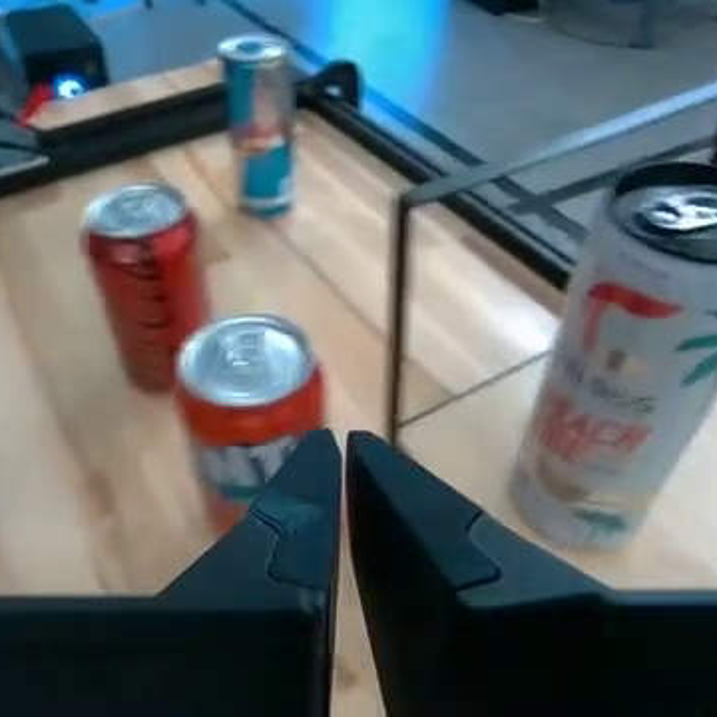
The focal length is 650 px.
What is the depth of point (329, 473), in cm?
8.6
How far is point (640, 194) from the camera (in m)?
0.201
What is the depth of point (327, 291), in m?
0.485
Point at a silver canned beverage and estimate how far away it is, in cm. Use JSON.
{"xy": [692, 241], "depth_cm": 18.3}
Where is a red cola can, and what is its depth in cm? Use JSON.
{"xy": [140, 220], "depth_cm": 34.6}
